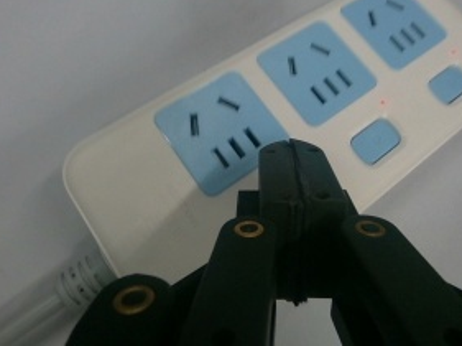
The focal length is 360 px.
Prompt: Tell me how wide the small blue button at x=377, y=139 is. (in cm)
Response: 1.1 centimetres

